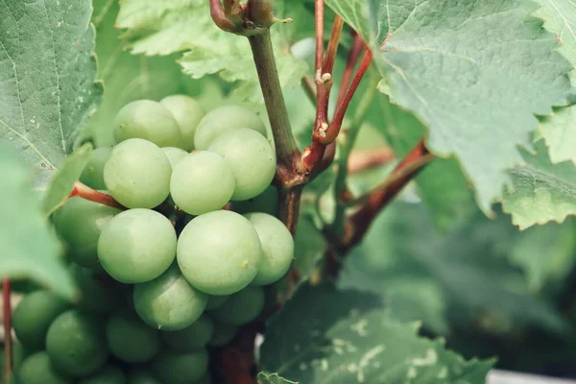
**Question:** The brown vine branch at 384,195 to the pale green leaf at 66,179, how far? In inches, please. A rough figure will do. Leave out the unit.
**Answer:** 5

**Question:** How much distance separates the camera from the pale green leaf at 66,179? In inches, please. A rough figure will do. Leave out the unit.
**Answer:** 8

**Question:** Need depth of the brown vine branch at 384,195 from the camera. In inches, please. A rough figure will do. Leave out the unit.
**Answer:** 11

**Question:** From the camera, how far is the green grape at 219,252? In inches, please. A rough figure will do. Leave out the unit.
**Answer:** 8

